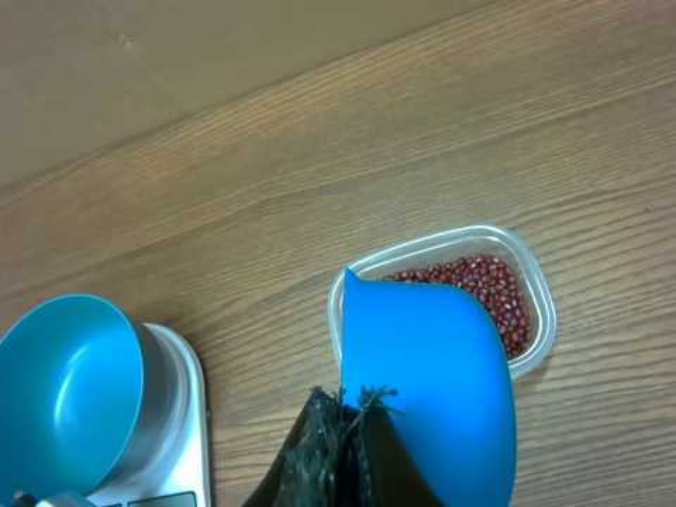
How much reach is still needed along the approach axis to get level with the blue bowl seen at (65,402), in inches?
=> 10.0 inches.
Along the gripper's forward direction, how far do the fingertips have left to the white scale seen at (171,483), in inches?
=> 7.9 inches.
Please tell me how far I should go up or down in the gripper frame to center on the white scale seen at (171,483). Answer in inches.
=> Down: 10.9 inches.
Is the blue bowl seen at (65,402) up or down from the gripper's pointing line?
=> Down.
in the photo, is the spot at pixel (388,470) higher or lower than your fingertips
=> Lower.
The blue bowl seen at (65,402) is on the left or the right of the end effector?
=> Left.
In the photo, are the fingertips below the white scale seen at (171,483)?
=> No.
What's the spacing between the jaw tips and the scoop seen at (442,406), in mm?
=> 20 millimeters.
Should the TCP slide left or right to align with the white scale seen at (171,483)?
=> Left.
